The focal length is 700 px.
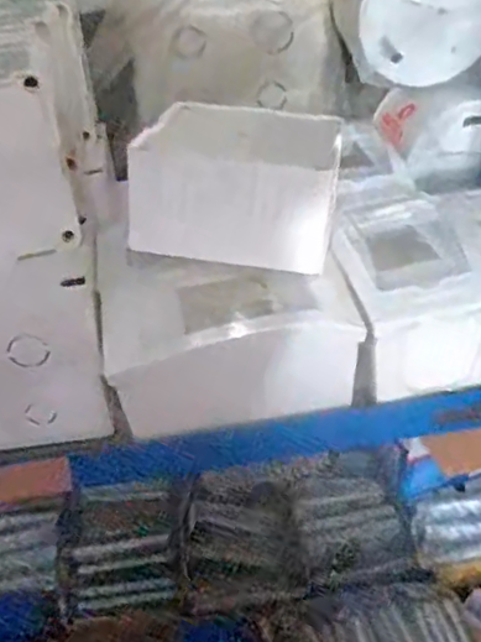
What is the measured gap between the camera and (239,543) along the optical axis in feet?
2.802

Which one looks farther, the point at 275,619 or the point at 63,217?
the point at 275,619

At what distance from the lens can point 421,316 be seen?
13.76 inches

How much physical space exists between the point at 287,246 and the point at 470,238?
12.1 centimetres

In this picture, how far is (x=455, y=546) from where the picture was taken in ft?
2.753

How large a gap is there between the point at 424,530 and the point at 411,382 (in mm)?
536

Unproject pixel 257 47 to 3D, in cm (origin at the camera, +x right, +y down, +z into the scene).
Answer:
(1.3, -21.1, 54.6)

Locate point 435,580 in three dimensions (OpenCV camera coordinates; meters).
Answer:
(0.221, 0.294, 0.800)

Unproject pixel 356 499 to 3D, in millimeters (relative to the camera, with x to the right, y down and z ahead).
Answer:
(150, 230, 908)

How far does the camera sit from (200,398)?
0.366 m

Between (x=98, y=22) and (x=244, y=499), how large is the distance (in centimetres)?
58.9

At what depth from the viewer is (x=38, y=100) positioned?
13.48 inches

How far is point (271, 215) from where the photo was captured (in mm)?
329

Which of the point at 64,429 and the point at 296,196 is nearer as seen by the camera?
the point at 296,196

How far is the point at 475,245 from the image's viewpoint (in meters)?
0.386

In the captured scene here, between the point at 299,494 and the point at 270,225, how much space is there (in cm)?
63.8

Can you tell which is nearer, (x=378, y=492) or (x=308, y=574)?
(x=308, y=574)

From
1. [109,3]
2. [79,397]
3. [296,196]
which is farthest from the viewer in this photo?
[109,3]

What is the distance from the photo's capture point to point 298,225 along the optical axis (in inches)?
12.96

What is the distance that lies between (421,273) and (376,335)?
45 millimetres

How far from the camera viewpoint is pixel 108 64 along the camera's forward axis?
54.2 cm

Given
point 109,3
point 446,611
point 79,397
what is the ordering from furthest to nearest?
point 446,611, point 109,3, point 79,397

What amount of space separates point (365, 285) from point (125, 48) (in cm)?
30.5
